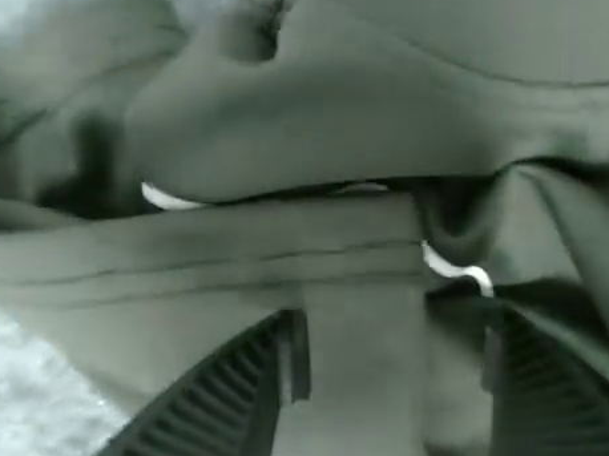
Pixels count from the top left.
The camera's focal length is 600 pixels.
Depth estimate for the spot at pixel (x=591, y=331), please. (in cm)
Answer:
Its depth is about 13.3 cm.
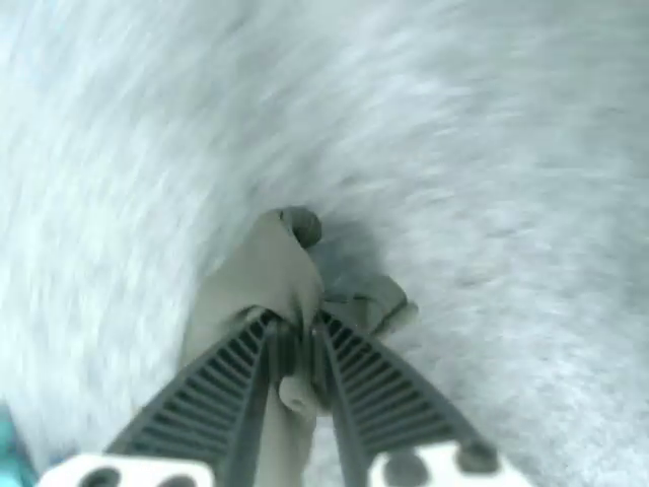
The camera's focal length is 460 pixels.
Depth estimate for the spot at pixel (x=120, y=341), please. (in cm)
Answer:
Its depth is about 27.8 cm.
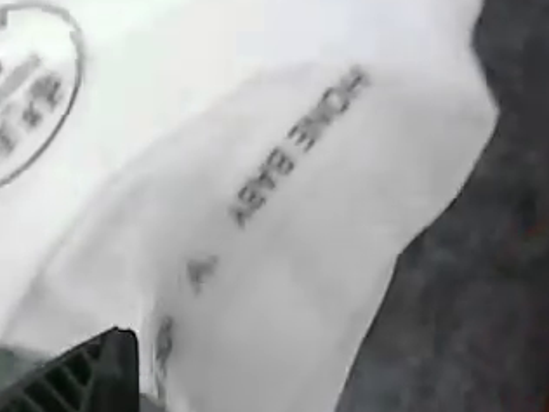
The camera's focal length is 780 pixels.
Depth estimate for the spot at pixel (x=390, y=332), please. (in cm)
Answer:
Its depth is about 15.2 cm.
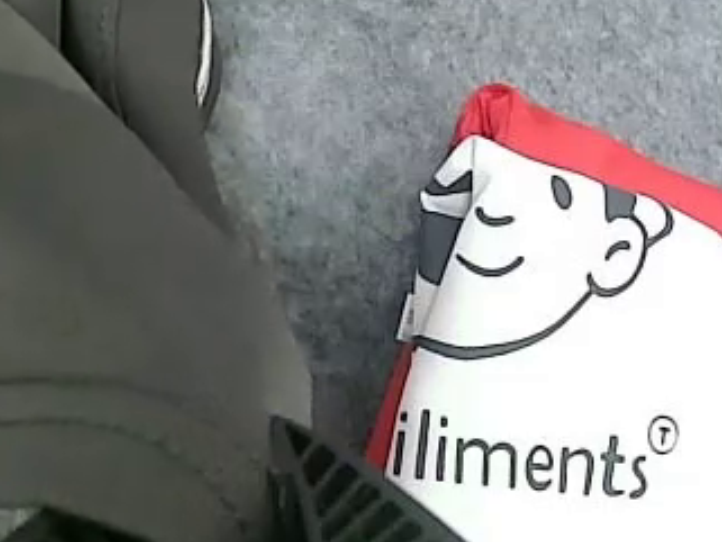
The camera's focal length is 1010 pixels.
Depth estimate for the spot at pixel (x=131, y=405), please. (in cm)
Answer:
Its depth is about 11.2 cm.
